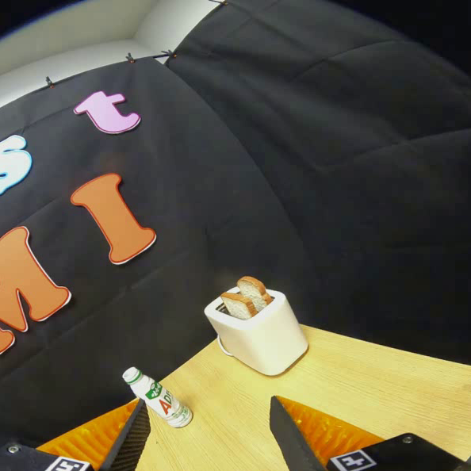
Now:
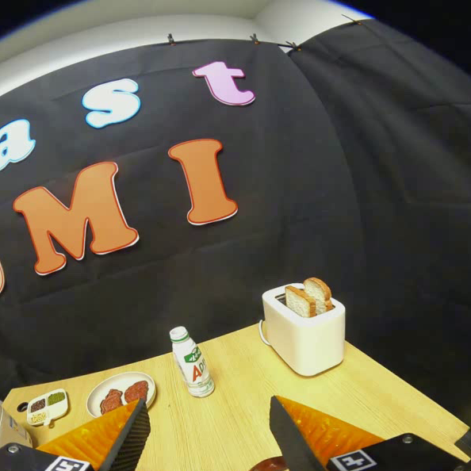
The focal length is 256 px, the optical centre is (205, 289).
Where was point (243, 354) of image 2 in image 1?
[210, 373]
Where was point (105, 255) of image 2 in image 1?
[47, 320]
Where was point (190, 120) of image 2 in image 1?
[83, 160]
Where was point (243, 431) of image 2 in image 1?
[233, 448]
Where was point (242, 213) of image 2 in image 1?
[161, 238]
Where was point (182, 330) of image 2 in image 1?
[133, 370]
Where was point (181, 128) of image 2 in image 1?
[76, 172]
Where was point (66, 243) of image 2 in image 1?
[7, 318]
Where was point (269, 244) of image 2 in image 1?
[197, 258]
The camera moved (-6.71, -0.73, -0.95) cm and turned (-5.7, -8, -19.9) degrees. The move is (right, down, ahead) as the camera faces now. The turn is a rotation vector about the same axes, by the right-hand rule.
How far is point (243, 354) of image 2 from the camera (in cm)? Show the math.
Same point in image 1: (210, 373)
Lens distortion: too large to triangulate
Estimated depth ~ 62.7 cm
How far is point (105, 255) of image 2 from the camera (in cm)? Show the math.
Same point in image 1: (47, 320)
Lens distortion: too large to triangulate
Estimated depth ~ 71.9 cm
